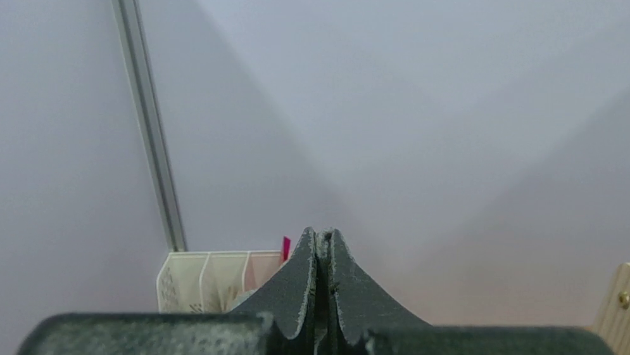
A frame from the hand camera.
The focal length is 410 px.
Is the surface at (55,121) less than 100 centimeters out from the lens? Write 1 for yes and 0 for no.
1
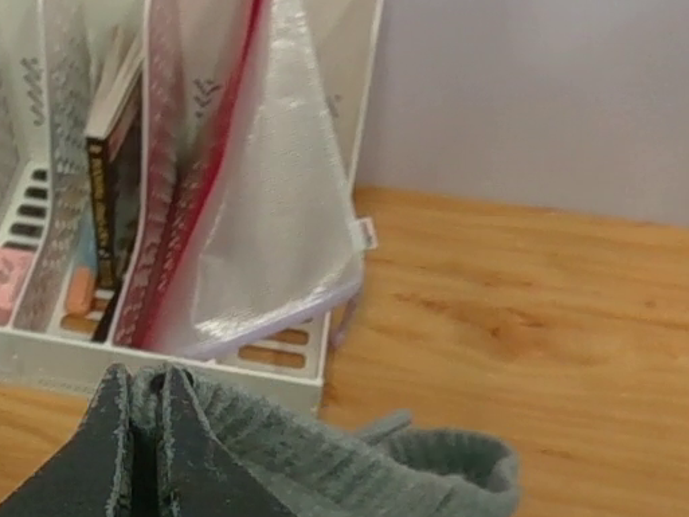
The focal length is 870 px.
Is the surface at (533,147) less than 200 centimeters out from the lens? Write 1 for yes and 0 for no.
1
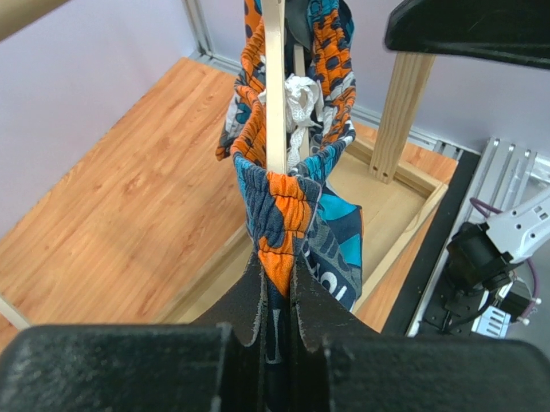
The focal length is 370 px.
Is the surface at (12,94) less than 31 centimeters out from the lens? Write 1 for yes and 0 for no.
0
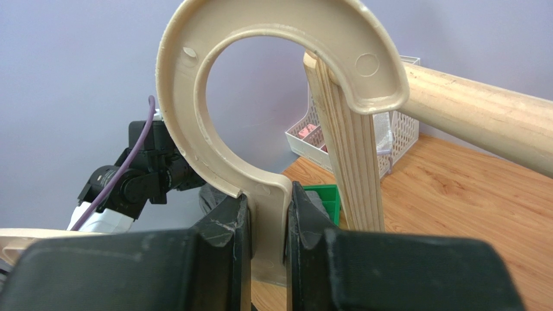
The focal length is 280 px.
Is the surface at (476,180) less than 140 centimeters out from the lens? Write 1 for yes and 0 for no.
1
